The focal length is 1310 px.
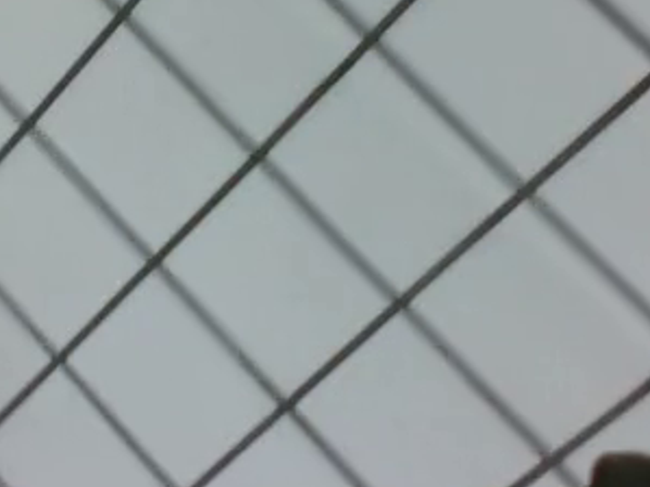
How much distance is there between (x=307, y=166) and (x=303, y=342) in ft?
0.161

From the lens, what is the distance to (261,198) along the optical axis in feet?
1.143

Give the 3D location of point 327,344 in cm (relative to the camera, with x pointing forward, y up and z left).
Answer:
(35.5, -2.7, -0.1)

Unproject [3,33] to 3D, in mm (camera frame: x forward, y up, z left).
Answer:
(358, 58, 89)

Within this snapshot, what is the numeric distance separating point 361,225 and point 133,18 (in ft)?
0.267

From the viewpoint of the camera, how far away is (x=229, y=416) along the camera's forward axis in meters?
0.371

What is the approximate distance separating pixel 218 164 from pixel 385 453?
89 millimetres

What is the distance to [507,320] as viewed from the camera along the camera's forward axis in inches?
13.23

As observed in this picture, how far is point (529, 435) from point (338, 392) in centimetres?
5.1

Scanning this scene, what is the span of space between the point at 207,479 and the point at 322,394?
0.047 metres

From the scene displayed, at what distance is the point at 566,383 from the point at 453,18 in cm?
9.5

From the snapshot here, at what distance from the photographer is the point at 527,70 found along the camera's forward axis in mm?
318

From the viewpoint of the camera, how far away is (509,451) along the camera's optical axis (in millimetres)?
346

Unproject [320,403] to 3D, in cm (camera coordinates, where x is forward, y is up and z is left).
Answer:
(36.0, -4.3, 0.1)

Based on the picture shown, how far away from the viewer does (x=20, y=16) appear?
35.5cm

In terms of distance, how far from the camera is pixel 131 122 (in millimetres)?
354

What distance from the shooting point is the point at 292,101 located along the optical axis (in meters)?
0.338

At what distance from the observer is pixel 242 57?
0.339m
